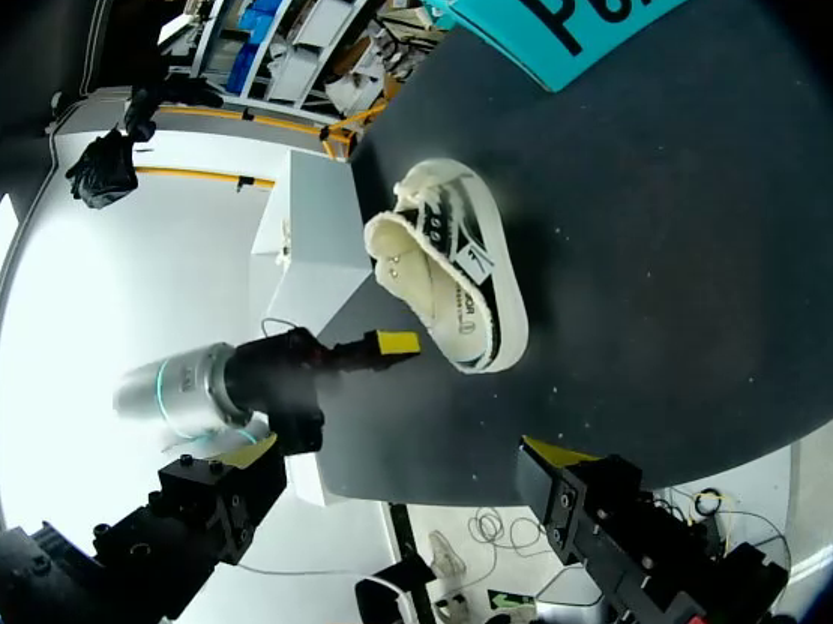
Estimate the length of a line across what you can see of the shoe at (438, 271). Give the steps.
Actual size ≈ 12.4 cm
Opposite edges: (384, 287), (507, 253)
Size in pixels = √((507 - 384)² + (287 - 253)²) = 128 px
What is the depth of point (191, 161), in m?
1.583
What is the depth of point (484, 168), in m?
0.322
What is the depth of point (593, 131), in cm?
20.8
